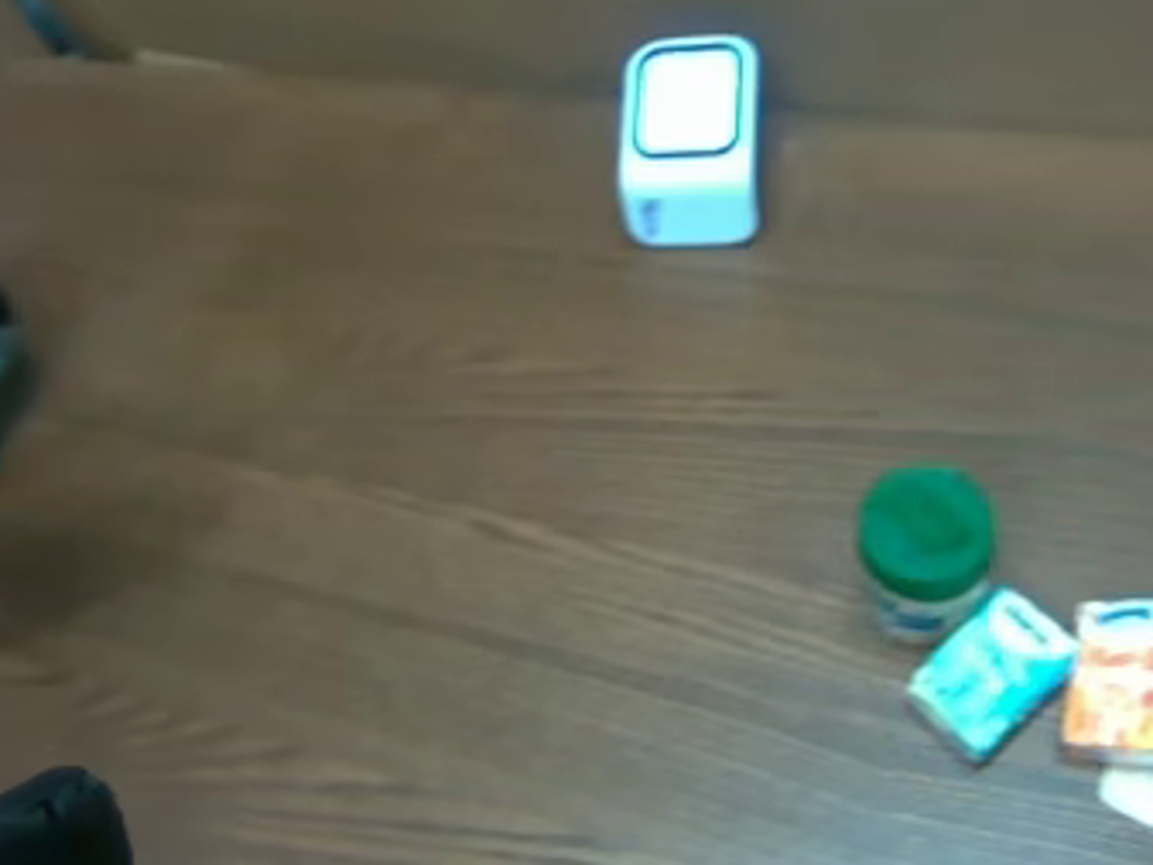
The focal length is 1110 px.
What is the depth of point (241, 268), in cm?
85.3
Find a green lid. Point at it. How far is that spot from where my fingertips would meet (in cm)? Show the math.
Where the fingertips would meet: at (661, 829), depth ≈ 9.5 cm
Green lid: at (928, 514), depth ≈ 53.4 cm
Forward = object depth - fingertip depth = 53.4 - 9.5 = 43.9 cm
Right of the fingertips ≈ 12.7 cm
Down from the fingertips ≈ 0.9 cm
Total distance = sqrt(forward^2 + right^2 + down^2) = sqrt(43.9^2 + 12.7^2 + 0.9^2) = 45.7 cm
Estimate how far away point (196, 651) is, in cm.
67.2
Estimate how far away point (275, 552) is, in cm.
70.1
